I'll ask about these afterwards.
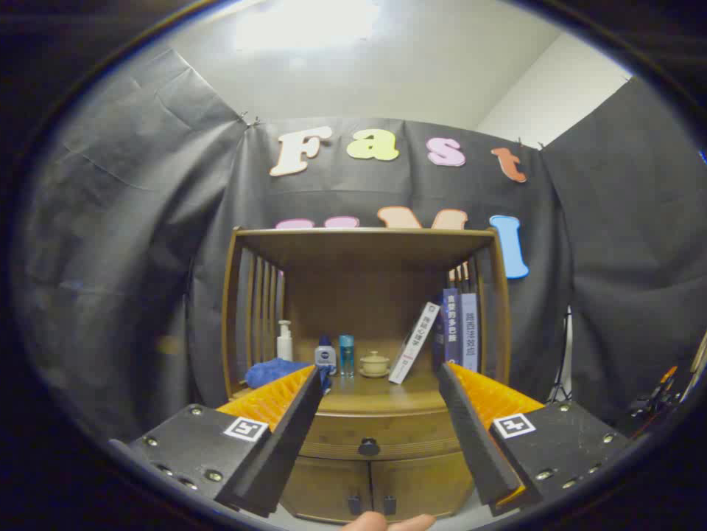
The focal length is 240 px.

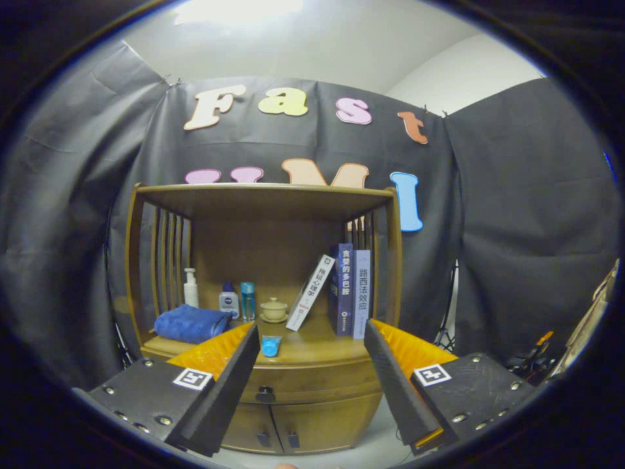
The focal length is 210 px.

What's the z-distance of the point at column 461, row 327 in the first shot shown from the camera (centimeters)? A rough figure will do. 48 centimeters
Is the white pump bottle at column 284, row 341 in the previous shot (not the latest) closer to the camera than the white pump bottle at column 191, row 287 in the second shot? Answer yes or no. No
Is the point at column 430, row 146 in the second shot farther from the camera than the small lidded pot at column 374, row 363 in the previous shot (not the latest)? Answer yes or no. Yes
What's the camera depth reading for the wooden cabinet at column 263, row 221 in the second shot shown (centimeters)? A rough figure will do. 71 centimeters
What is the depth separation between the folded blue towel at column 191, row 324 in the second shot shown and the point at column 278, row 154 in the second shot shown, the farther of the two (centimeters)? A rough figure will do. 42 centimeters
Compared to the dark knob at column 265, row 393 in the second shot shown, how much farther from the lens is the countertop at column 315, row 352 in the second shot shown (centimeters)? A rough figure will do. 9 centimeters
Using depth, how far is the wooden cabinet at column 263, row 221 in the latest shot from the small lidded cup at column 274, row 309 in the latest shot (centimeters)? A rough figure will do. 33 centimeters
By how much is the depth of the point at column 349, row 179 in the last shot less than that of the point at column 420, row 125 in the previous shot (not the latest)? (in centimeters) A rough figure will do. 25 centimeters
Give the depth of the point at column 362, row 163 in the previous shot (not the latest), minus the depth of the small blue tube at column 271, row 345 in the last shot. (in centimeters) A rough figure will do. 60 centimeters
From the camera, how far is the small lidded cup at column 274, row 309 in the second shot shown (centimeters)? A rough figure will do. 57 centimeters
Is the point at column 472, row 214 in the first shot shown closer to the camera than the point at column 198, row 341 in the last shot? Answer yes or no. No
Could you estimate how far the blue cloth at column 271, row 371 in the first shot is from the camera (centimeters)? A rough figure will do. 46 centimeters
